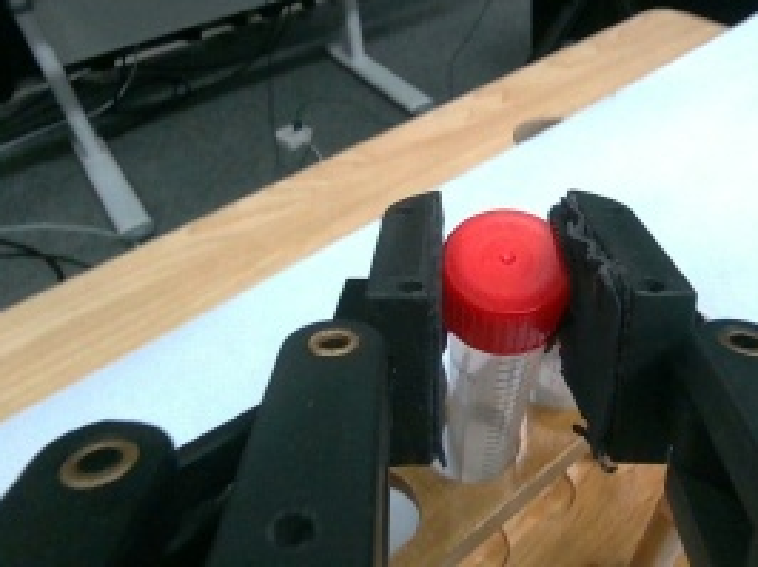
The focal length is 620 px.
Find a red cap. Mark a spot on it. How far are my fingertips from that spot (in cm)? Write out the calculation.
Where the fingertips would meet: at (497, 267), depth ≈ 11.4 cm
Red cap: at (505, 272), depth ≈ 9.0 cm
Ahead = object depth − fingertip depth = 9.0 − 11.4 = -2.4 cm
Right of the fingertips ≈ -0.1 cm
Down from the fingertips ≈ -0.1 cm
Straight-line distance = √(ahead² + right² + down²) = √((-2.4)² + (-0.1)² + (-0.1)²) = 2.4 cm
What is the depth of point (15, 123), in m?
1.686
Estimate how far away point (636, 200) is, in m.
0.348
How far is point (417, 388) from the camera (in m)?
0.078
